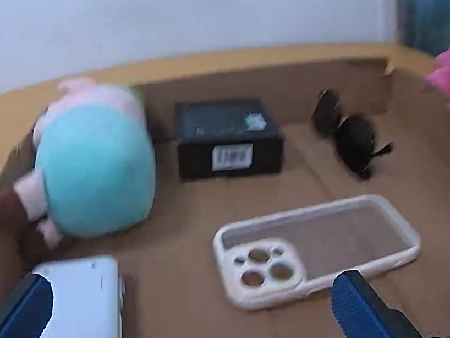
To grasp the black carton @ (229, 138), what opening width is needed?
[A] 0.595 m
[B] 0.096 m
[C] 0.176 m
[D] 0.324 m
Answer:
B
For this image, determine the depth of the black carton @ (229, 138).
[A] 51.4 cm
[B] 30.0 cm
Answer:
B
